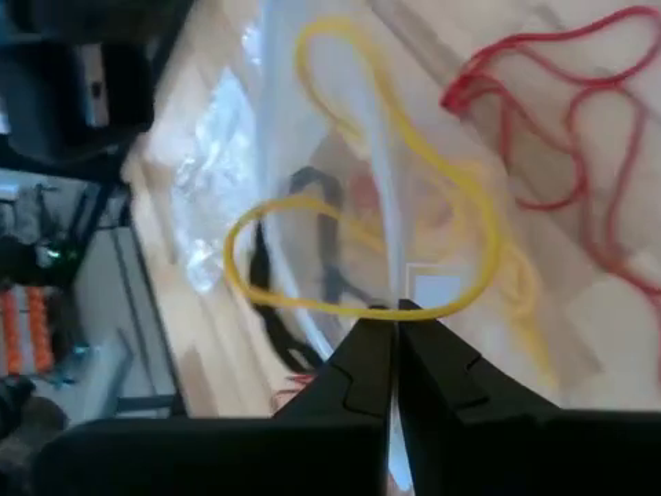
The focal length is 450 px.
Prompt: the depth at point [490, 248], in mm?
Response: I'd estimate 221mm.

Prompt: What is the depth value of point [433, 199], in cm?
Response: It's 24.0cm away.

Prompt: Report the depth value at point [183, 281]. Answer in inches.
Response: 18.8in, roughly.

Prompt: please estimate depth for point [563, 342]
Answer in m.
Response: Roughly 0.200m from the viewpoint.

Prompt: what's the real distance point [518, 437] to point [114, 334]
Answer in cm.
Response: approx 98.5cm

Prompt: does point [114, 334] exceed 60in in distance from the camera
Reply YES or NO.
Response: NO

